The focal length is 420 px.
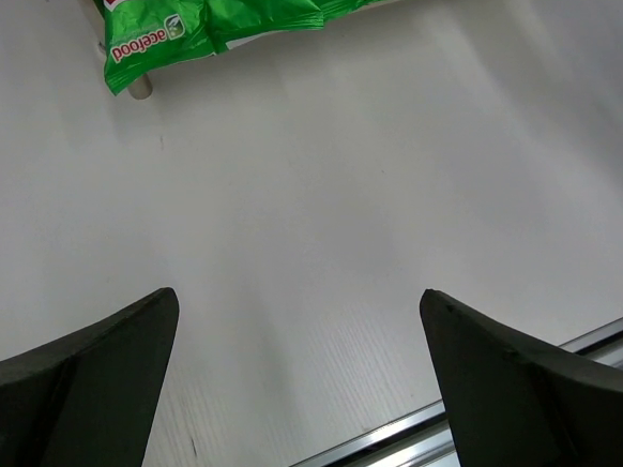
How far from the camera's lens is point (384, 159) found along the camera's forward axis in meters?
0.422

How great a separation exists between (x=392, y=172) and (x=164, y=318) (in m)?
0.325

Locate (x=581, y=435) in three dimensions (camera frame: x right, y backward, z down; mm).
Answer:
(42, -64, 32)

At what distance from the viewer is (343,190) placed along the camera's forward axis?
1.337 feet

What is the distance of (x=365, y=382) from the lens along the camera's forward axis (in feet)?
1.170

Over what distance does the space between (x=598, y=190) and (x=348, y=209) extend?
0.266 m

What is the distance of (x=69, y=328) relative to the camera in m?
0.349

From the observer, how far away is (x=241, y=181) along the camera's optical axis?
1.317ft

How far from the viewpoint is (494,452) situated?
9.3 centimetres

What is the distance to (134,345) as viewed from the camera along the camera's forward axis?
0.108 meters

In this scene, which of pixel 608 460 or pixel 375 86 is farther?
pixel 375 86

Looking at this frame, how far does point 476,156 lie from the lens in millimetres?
431

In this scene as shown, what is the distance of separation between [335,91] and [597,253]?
31.0 cm

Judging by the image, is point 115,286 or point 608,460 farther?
point 115,286

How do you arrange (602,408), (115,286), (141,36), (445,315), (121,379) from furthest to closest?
(115,286) → (141,36) → (445,315) → (121,379) → (602,408)

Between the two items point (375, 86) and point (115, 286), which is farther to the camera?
point (375, 86)

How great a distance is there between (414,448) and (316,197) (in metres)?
0.237

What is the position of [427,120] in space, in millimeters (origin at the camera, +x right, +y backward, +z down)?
(121, -439, -118)

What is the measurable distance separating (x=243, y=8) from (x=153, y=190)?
178 millimetres

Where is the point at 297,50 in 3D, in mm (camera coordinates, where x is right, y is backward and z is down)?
(-16, -451, -196)

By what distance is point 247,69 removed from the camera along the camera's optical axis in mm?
440

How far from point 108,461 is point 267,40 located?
1.454 ft

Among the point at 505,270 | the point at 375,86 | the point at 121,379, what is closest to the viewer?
the point at 121,379
